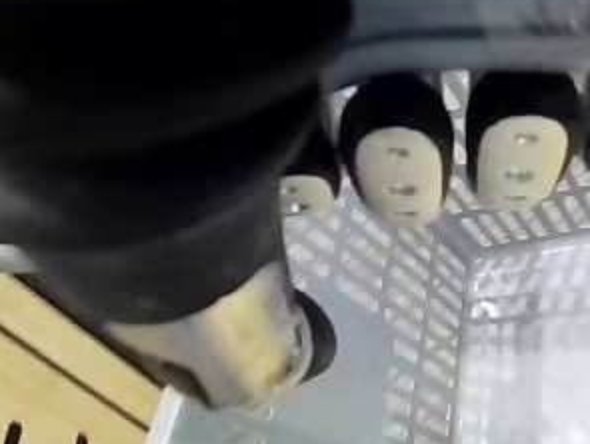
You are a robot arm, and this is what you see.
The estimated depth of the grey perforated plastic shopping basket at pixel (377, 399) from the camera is 0.304 m.
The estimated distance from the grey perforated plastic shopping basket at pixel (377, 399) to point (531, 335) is 0.119 m.
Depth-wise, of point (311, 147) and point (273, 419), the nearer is point (311, 147).
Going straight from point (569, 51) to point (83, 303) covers 0.067 m.
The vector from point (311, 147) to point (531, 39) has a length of 0.043 m.
